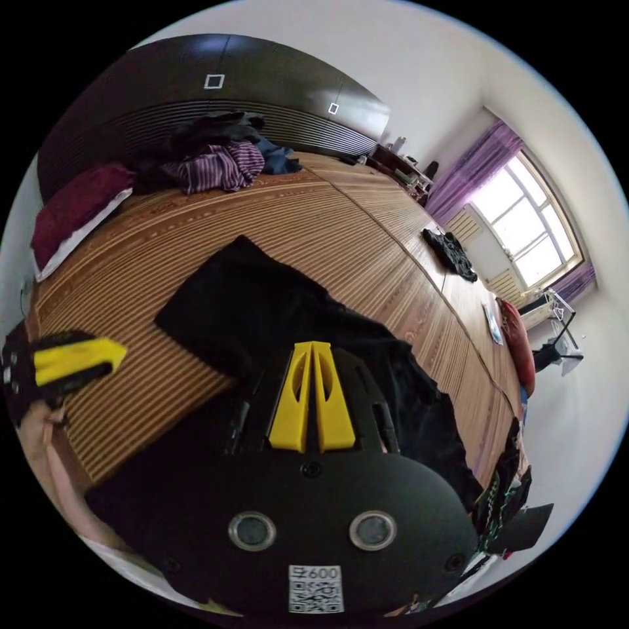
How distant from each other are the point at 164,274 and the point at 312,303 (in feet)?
0.922

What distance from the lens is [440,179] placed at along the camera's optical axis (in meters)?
2.368

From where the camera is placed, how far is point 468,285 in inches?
33.81

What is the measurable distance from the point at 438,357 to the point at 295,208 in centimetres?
58.3

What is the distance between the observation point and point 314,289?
358 millimetres

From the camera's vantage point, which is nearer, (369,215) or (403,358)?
(403,358)

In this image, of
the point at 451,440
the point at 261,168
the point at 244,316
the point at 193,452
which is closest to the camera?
the point at 193,452

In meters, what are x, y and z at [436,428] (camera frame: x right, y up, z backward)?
(0.295, -0.257, -0.351)

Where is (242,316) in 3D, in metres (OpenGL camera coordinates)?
(-0.119, 0.010, -0.285)

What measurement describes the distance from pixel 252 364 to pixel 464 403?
623 mm

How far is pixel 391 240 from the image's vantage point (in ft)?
1.972

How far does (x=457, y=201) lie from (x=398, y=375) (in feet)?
13.013

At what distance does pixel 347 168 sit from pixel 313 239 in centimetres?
86.9

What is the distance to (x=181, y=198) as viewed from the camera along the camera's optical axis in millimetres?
328

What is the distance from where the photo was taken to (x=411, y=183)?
4.459 feet

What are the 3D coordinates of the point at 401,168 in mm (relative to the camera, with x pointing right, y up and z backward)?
(824, 1472, -1286)

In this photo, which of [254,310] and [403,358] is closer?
[254,310]

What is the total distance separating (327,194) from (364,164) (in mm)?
1087

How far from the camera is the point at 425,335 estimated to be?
46.7cm

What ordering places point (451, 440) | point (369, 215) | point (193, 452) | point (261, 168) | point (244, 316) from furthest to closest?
point (369, 215), point (261, 168), point (451, 440), point (244, 316), point (193, 452)

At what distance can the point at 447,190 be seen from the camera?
239.4cm

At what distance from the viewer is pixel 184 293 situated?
260 mm

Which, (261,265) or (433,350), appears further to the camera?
(433,350)
